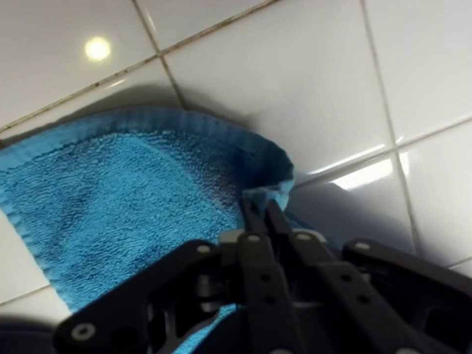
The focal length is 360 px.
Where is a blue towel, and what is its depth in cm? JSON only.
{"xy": [113, 212], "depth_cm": 22.7}
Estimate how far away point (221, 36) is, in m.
0.198
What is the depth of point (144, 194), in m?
0.223
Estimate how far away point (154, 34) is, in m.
0.197
